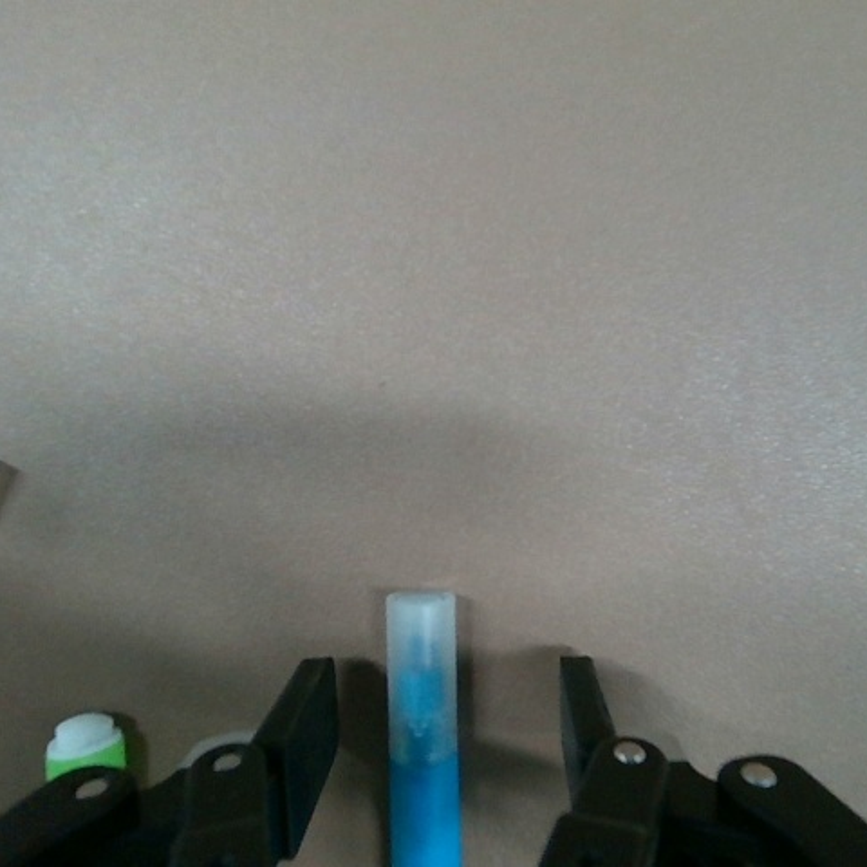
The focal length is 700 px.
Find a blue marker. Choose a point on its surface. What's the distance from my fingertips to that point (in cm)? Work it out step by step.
Where the fingertips would meet: pixel (446, 690), depth ≈ 16.4 cm
Blue marker: pixel (421, 741), depth ≈ 14.6 cm
Forward = object depth − fingertip depth = 14.6 − 16.4 = -1.8 cm
Right of the fingertips ≈ -0.4 cm
Down from the fingertips ≈ 0.4 cm
Distance = √(forward² + right² + down²) = √((-1.8)² + (-0.4)² + 0.4²) = 1.9 cm
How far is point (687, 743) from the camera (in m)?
0.153
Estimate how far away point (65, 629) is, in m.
0.162
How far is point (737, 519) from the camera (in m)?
0.154
